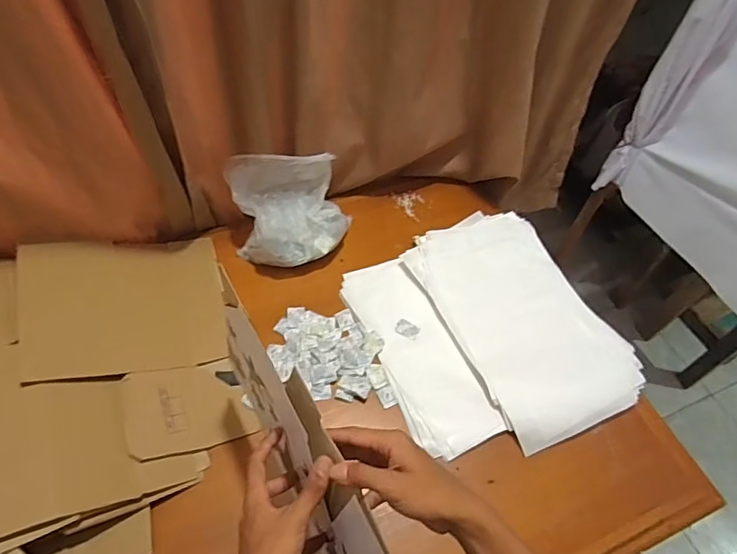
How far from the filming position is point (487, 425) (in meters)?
0.781

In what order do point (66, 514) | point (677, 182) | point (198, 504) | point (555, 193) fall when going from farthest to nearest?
point (555, 193), point (677, 182), point (198, 504), point (66, 514)

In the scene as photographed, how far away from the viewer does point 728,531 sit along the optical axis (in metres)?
1.497

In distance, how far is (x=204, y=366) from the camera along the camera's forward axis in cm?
81.4

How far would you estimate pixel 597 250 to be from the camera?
2.070 meters

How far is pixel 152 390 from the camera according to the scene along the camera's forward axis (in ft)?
2.505

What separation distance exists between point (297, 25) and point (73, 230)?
50.5 cm

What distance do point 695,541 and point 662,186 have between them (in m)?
1.066

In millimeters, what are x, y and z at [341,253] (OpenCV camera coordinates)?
(-52, -47, 981)

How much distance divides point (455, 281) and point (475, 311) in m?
0.069

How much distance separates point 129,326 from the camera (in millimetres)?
807

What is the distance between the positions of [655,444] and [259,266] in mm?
735

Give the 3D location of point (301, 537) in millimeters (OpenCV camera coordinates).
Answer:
(-58, 225, 433)

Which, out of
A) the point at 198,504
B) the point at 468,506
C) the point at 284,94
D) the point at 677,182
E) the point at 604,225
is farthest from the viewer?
the point at 604,225

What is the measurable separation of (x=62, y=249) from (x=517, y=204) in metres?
0.965

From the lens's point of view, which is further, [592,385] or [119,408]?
[592,385]

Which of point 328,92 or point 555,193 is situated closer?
point 328,92

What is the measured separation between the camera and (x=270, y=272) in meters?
0.963

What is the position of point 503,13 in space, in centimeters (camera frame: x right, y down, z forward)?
(20.7, -40.4, 76.9)

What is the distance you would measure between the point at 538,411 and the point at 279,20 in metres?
0.695

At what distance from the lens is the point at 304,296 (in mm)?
961

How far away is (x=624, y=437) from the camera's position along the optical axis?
2.580ft

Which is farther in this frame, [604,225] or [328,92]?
[604,225]
